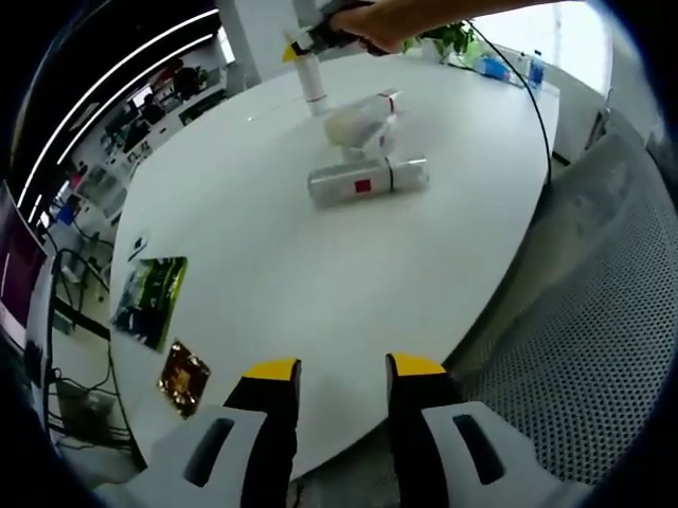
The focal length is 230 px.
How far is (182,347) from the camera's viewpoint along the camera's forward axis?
0.532 feet

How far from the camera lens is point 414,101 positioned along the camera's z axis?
0.364 metres

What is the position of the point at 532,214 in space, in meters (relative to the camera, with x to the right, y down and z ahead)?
(0.206, -0.043, 0.177)

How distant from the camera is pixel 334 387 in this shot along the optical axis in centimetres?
13.3

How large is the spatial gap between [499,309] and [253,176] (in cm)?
32.7

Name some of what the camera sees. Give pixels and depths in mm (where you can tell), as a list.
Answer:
- white table (318,276): 183 mm
- small gold-brown packet (183,379): 144 mm
- green-and-black printed sheet (150,300)

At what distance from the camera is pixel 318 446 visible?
4.33 inches

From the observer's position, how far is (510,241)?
16.7cm

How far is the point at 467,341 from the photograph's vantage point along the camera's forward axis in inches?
5.30

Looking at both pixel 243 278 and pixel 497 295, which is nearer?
pixel 497 295

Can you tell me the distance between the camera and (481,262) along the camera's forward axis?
6.41 inches

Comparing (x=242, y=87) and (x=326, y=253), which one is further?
(x=242, y=87)

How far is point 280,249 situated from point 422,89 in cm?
50.8

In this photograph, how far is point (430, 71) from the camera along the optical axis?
53.9cm

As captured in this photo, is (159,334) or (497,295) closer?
(497,295)

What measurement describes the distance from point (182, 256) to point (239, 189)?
118 millimetres

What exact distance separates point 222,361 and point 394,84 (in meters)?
0.654

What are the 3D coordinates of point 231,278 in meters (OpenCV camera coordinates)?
(-0.107, 0.024, 0.197)
